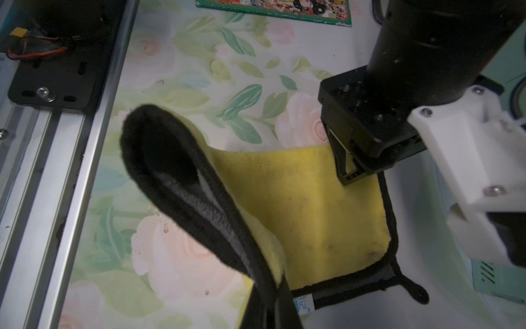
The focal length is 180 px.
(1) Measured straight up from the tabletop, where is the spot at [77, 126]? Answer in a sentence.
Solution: It's 0.0in up.
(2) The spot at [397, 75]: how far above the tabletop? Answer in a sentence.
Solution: Its height is 5.2in.
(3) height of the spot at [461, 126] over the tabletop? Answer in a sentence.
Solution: Its height is 5.3in.
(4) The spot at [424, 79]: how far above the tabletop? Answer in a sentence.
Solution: Its height is 5.4in.
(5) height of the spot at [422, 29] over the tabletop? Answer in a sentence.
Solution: It's 5.9in up.
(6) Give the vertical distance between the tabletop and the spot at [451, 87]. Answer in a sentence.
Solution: It's 5.5in up.
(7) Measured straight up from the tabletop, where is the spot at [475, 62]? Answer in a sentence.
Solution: It's 5.9in up.
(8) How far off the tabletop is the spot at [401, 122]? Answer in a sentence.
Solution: Its height is 4.7in.
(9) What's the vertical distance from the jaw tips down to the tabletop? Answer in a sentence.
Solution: The drop is 4.0in.
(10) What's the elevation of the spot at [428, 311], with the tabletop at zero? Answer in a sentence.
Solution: It's 0.0in up.
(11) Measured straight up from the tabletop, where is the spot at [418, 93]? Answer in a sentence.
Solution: It's 5.2in up.
